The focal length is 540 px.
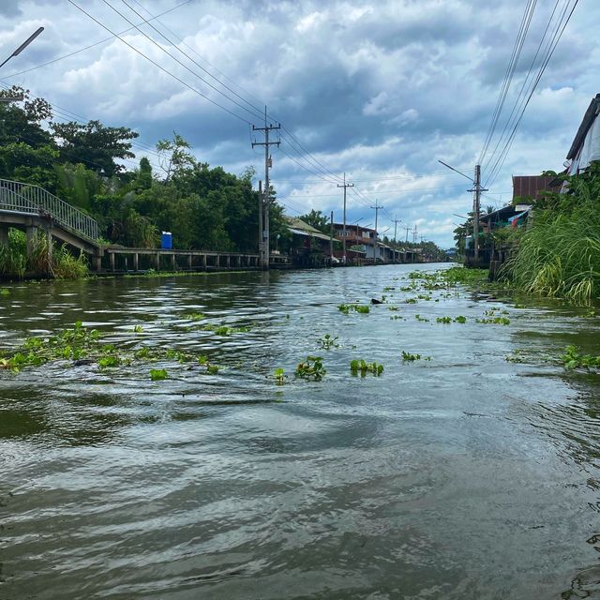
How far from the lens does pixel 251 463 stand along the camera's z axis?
2.88 meters

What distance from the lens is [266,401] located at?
409 centimetres

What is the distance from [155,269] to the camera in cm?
3219

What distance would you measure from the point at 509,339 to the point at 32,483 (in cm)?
603

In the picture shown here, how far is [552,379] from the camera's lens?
479cm

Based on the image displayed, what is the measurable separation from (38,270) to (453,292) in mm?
16170

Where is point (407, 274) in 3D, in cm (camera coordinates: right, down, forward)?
(822, -197, 4097)

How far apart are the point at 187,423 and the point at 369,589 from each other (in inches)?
79.9

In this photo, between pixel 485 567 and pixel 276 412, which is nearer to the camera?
pixel 485 567

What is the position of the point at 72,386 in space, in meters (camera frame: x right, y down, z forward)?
(-1.96, 0.75, 4.61)

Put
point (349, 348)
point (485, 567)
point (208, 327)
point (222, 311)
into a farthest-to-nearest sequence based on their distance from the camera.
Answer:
point (222, 311)
point (208, 327)
point (349, 348)
point (485, 567)

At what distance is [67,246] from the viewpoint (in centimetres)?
2528

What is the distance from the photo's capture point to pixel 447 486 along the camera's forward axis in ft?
8.45

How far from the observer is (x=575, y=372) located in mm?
5035

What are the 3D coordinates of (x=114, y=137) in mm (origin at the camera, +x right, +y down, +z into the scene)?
(-14756, -12963, 42656)

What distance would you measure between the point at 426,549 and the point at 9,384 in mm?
4014

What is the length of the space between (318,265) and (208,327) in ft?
180

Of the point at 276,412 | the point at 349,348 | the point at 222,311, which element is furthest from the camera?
the point at 222,311

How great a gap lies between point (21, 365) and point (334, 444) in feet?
12.3

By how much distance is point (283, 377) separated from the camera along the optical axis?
16.1 ft

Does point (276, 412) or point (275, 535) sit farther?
point (276, 412)

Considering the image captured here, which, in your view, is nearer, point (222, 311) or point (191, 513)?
point (191, 513)

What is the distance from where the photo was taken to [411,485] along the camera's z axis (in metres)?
2.59
